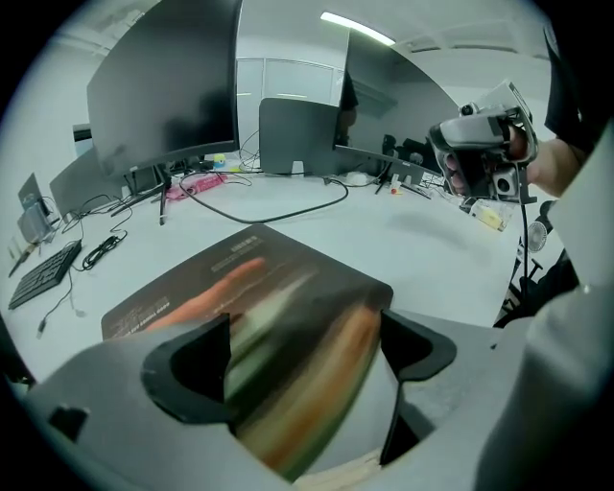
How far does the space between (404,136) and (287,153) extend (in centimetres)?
40.6

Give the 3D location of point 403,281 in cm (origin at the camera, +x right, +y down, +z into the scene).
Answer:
(11.1, 4.4, 14.9)

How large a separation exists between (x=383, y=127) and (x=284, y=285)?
51.4 cm

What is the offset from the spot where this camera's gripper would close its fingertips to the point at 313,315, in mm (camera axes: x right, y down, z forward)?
(-4, 5, 2)

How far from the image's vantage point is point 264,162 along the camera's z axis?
43.0cm

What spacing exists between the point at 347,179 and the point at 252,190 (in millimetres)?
330

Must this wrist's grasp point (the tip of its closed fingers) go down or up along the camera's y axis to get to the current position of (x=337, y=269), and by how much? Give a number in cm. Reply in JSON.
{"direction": "up", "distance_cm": 2.4}

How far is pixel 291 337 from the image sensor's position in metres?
0.10

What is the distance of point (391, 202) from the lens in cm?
37.6

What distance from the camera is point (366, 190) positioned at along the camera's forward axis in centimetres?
44.0

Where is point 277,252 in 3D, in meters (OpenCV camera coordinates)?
(-0.036, 0.011, 0.169)

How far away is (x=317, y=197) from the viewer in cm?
34.0

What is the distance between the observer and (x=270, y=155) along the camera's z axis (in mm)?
421

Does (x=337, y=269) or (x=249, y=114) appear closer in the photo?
(x=337, y=269)

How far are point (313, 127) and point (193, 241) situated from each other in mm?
470

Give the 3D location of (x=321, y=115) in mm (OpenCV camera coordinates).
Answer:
(43, -413, 377)

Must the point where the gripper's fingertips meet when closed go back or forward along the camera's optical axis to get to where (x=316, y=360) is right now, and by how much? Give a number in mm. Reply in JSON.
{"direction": "back", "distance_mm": 26}

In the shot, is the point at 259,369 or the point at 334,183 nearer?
the point at 259,369

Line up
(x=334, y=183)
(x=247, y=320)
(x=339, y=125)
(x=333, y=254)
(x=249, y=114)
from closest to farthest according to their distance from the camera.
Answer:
1. (x=247, y=320)
2. (x=333, y=254)
3. (x=339, y=125)
4. (x=334, y=183)
5. (x=249, y=114)

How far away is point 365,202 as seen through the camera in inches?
13.44

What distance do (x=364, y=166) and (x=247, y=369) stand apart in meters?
0.66

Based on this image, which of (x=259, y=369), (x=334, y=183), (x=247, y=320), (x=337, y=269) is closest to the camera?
(x=259, y=369)

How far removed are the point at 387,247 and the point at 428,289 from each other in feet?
0.27

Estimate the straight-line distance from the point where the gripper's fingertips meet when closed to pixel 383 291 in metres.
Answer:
0.07

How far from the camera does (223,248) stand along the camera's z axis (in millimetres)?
166

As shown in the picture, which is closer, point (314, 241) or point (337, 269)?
point (337, 269)

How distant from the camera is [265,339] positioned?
0.09 meters
